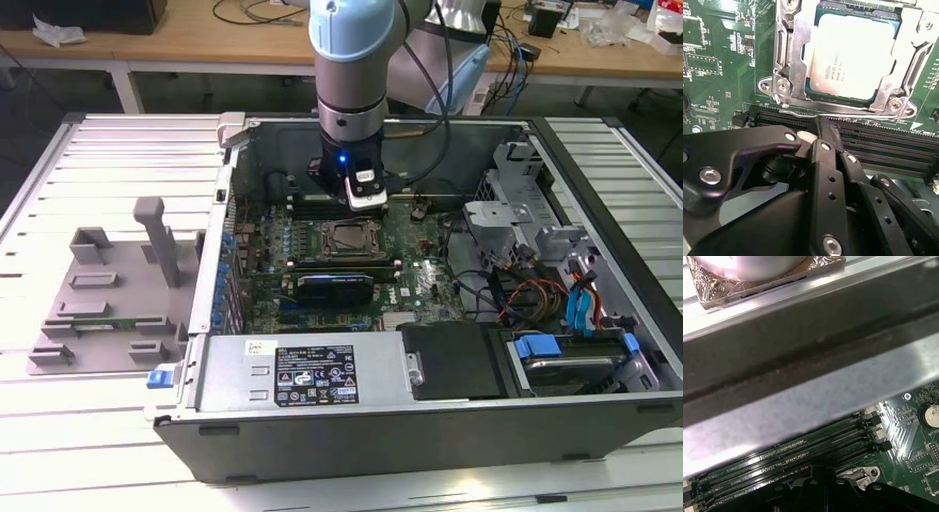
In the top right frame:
Operator: Width across the cpu at pixel (856, 57), please.
Robot: Best guess: 4.5 centimetres.
Operator: What distance is the motherboard socket at pixel (790, 66) from the camera at?
Robot: It's about 13.8 centimetres away.
